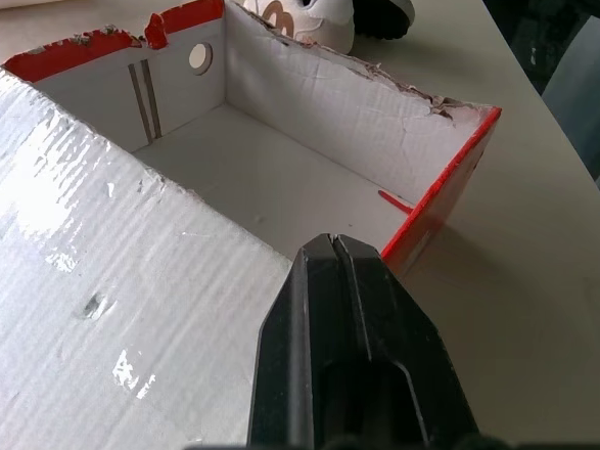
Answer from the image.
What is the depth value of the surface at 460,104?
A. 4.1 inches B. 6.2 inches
B. 6.2 inches

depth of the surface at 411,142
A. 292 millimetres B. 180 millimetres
B. 180 millimetres

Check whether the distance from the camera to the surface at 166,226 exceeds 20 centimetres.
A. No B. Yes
A. No

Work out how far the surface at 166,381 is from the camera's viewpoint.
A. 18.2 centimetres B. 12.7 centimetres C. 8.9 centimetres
C. 8.9 centimetres

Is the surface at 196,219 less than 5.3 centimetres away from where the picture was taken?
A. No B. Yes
A. No

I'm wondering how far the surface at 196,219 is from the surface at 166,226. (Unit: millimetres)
8 millimetres

